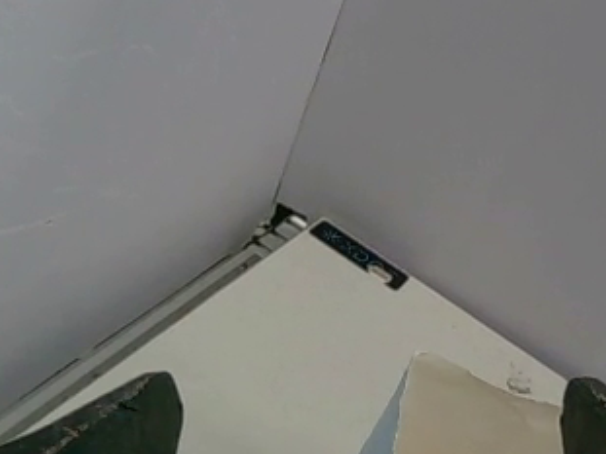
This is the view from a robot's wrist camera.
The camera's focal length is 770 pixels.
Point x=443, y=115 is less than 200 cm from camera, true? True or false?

True

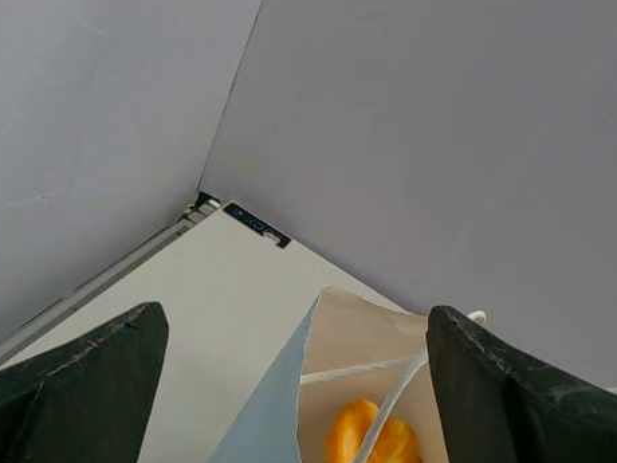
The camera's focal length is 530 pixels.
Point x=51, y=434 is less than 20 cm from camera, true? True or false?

True

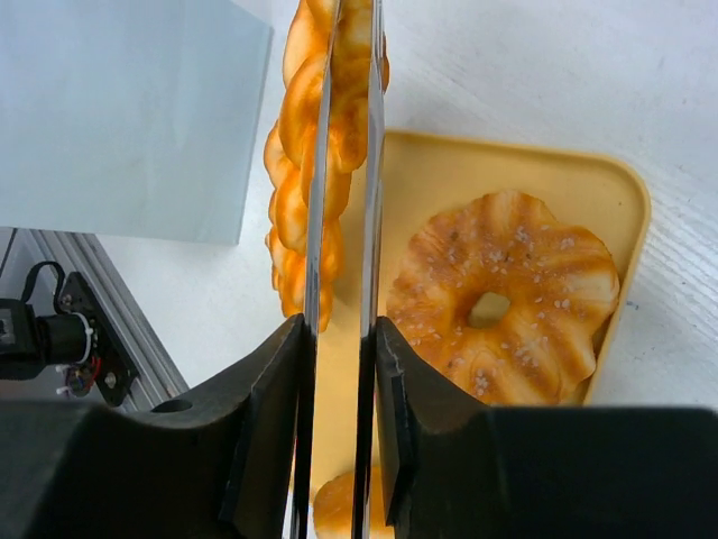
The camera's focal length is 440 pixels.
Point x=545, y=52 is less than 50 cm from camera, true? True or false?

True

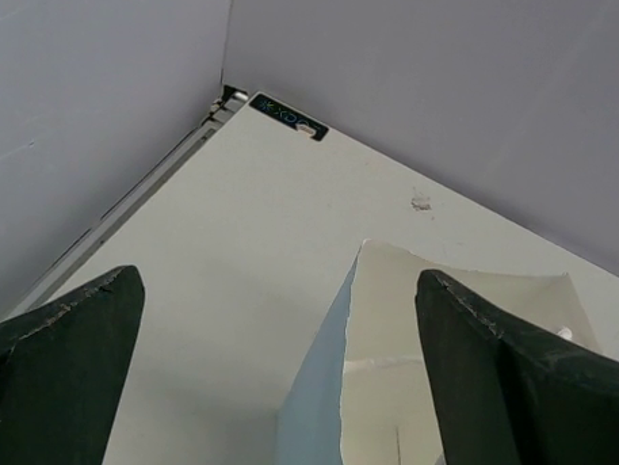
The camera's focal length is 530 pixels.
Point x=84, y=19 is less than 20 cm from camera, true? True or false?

False

